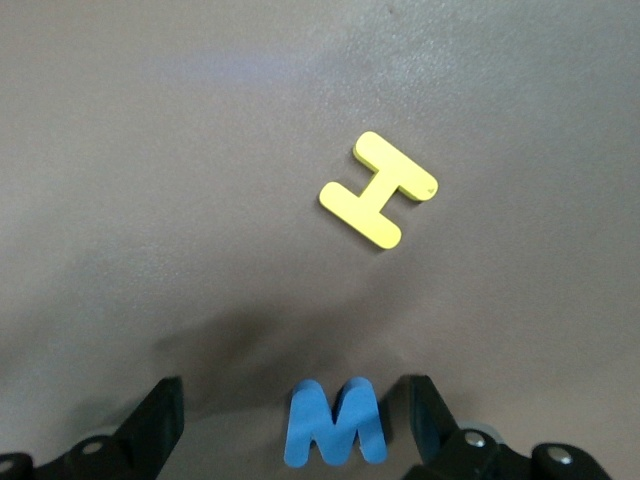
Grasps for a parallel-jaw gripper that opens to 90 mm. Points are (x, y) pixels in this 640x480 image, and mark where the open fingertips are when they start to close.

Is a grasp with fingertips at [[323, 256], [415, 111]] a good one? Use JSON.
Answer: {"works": true}

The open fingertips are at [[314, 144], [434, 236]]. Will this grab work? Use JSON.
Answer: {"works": true}

